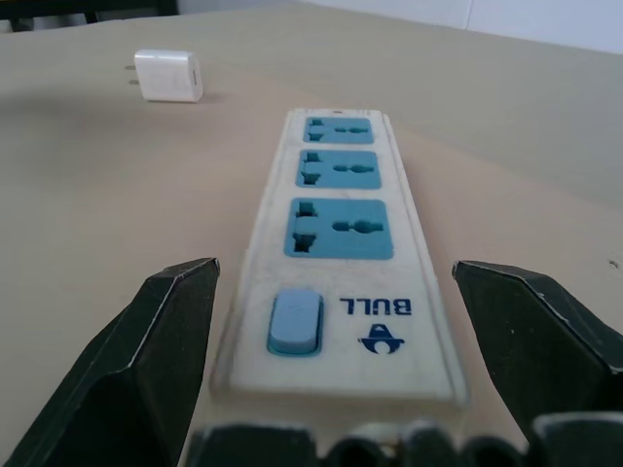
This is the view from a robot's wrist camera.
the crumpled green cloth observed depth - No crumpled green cloth in this image
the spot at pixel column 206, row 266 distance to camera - 10 cm
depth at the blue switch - 8 cm
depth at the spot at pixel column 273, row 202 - 13 cm
